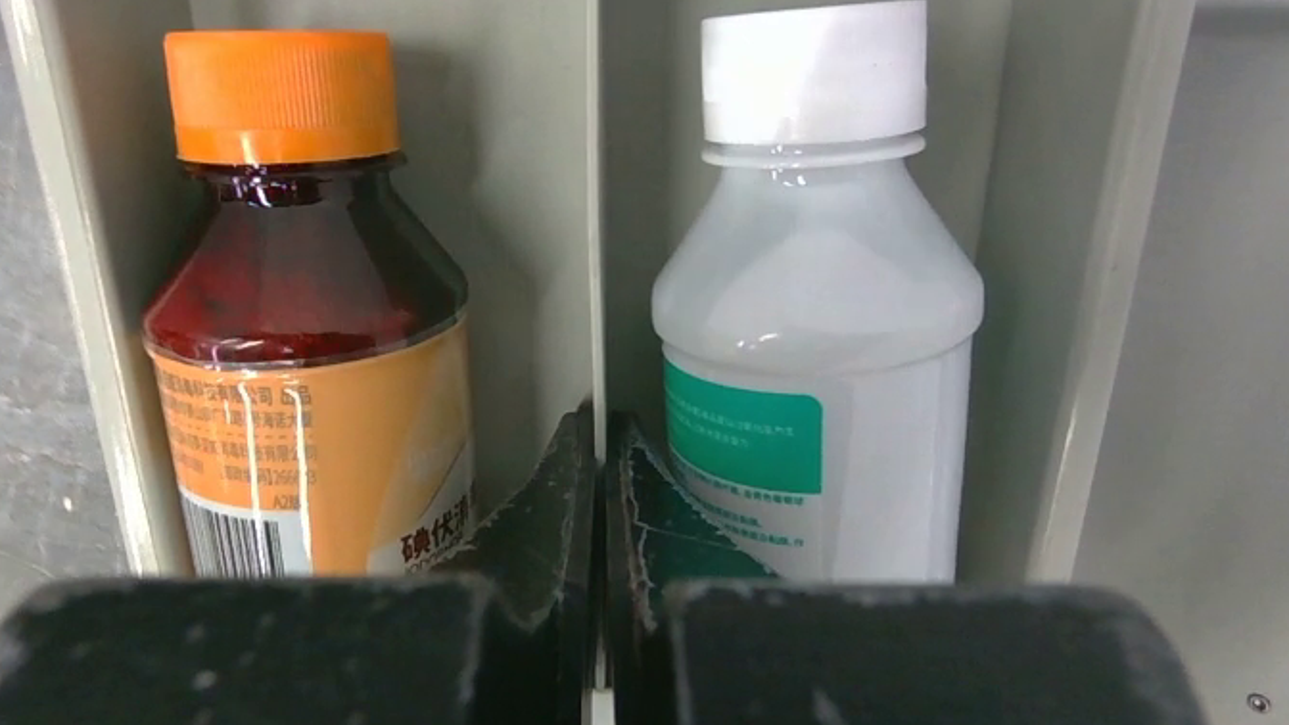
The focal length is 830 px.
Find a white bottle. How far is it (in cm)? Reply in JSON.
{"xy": [816, 307], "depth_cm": 10.9}
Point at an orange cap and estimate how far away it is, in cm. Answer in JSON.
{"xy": [279, 93], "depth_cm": 10.5}
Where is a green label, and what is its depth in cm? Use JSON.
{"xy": [743, 432], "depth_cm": 11.7}
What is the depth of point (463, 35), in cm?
14.3
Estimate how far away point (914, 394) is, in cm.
11.2
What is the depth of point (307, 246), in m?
0.11
